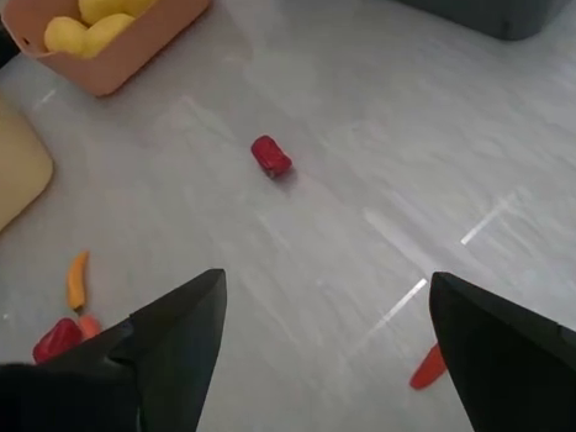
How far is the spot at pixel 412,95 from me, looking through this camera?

Depth: 31.8 cm.

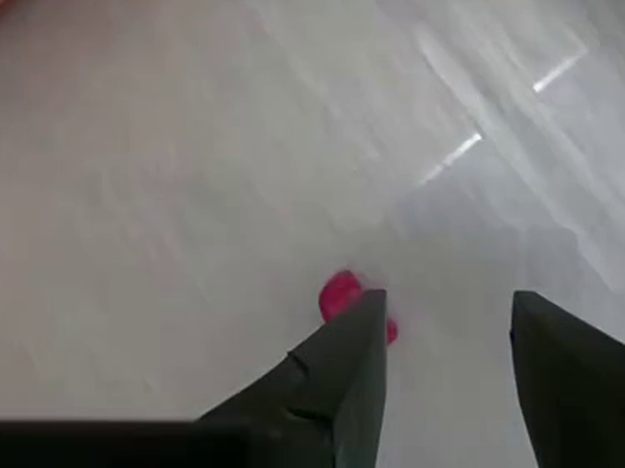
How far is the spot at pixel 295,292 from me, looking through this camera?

Depth: 24.3 cm.

